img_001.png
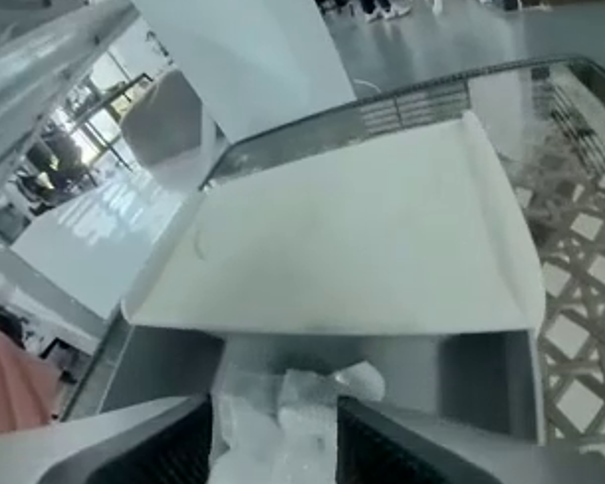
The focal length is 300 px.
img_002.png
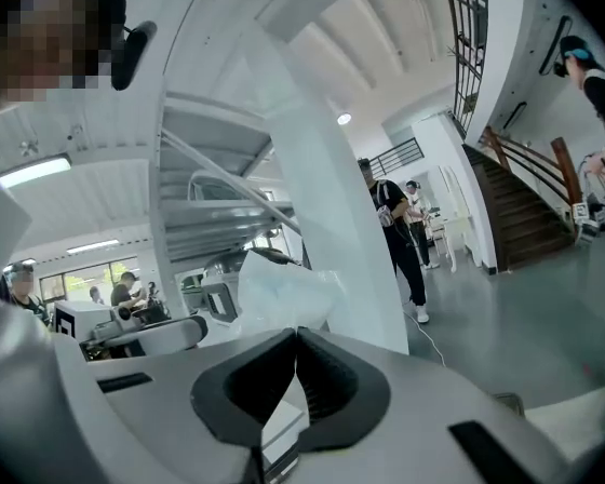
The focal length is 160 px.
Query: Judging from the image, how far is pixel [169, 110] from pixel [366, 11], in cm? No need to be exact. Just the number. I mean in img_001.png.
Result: 259
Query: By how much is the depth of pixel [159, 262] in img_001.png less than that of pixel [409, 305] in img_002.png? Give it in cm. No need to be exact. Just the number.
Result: 137
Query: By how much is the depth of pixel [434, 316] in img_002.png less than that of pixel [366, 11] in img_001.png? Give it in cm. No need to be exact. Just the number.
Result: 116
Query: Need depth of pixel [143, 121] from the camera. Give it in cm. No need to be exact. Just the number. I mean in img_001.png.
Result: 79
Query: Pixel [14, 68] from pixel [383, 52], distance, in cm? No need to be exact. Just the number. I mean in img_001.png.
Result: 208
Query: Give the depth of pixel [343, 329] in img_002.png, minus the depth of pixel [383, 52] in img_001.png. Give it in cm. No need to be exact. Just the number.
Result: -131
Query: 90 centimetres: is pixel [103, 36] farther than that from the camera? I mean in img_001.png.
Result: No.
